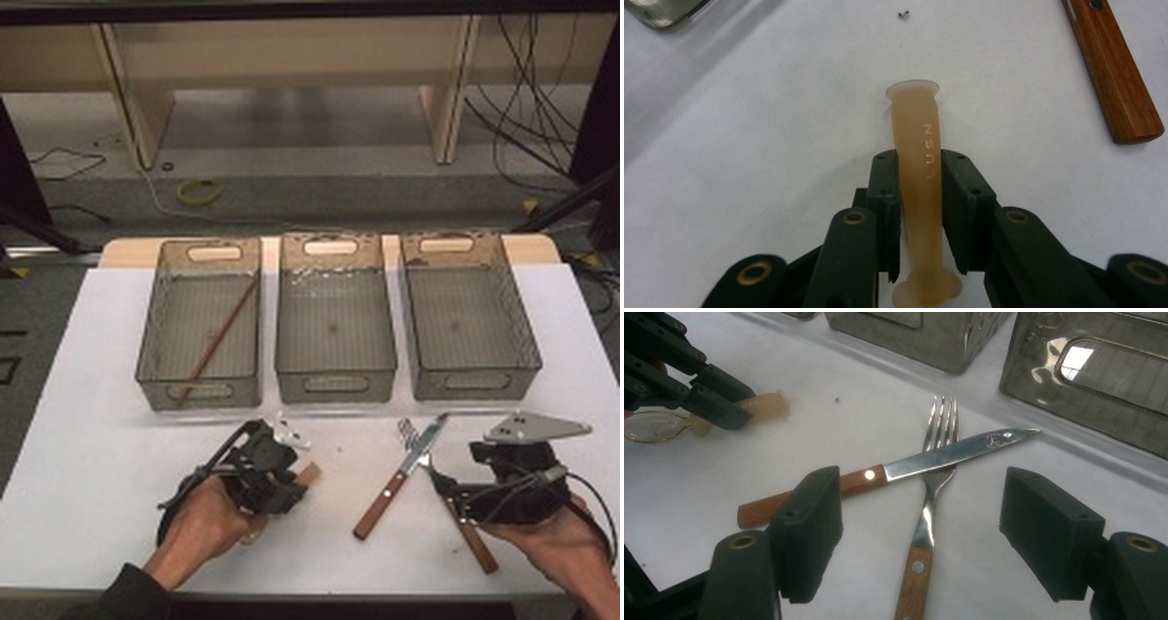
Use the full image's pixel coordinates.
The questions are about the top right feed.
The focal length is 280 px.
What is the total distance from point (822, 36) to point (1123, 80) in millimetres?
128

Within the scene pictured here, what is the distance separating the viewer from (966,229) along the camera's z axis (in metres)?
0.072

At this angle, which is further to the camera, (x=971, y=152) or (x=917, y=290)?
(x=971, y=152)

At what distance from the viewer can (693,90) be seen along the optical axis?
116 mm

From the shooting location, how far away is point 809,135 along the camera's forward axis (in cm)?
11.4

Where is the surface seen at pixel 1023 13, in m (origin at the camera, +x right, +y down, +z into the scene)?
(0.060, -0.066, 0.130)

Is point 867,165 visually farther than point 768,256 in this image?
Yes

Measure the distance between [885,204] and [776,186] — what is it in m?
0.060

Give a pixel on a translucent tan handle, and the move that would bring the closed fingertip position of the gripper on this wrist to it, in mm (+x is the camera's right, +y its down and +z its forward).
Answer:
(916, 116), offset (-3, -20, -23)

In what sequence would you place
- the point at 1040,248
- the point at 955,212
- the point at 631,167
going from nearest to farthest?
the point at 1040,248, the point at 955,212, the point at 631,167

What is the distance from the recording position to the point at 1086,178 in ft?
0.376

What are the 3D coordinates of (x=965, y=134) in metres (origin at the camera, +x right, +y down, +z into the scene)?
(0.029, -0.008, 0.117)

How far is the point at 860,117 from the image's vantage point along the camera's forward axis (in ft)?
0.383

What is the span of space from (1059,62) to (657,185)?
0.177m

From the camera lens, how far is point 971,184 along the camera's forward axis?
74 millimetres

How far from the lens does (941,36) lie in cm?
12.6

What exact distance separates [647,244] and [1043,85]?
172 millimetres

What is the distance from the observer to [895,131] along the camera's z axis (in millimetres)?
92
